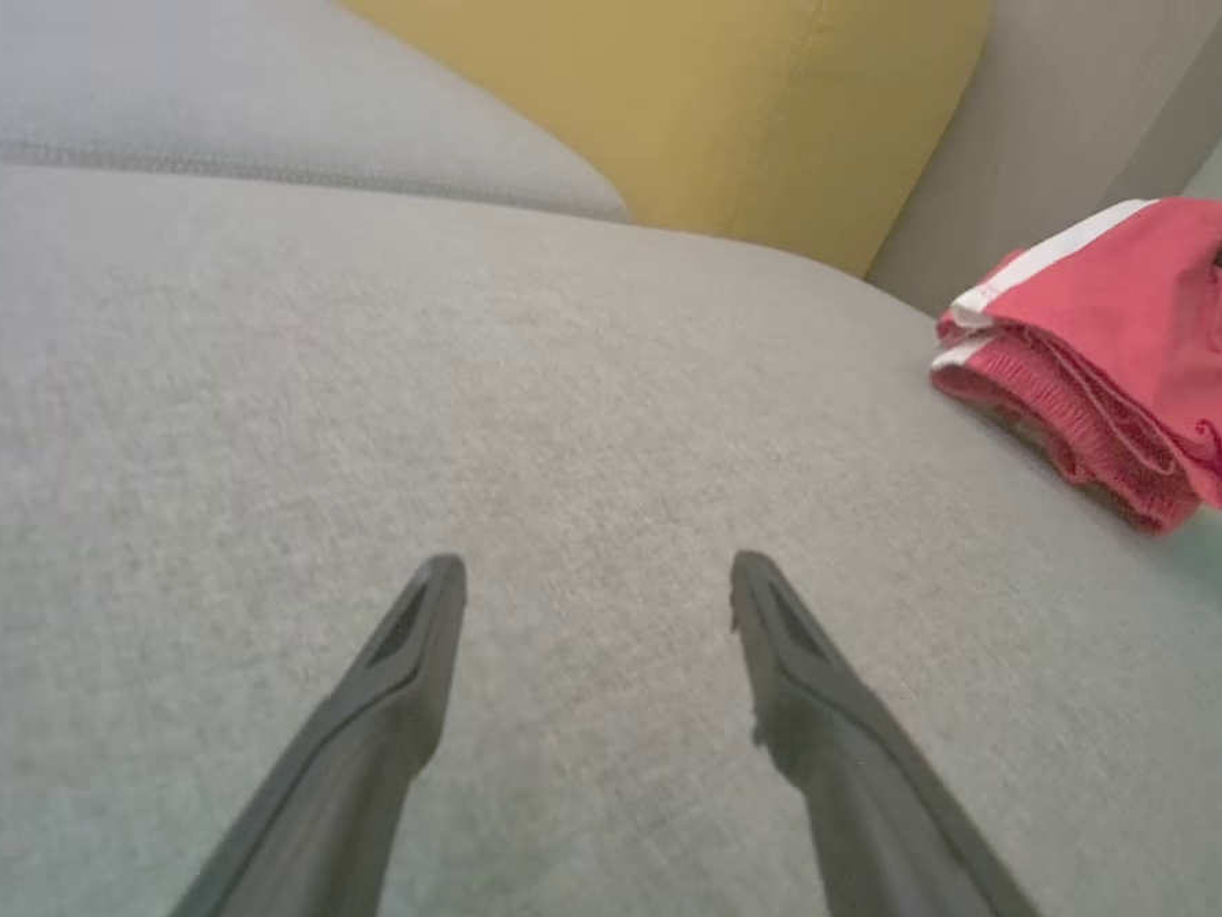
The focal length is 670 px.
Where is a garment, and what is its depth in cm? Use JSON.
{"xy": [1139, 368], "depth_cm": 28.4}
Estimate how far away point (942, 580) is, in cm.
20.9
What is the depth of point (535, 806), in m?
0.11
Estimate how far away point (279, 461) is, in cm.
14.6
